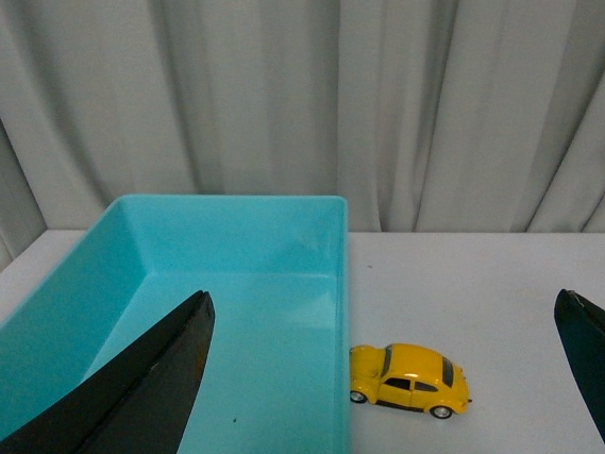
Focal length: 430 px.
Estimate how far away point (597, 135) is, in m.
0.479
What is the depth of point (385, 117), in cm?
47.2
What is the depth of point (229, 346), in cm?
40.2
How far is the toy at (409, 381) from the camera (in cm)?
34.3
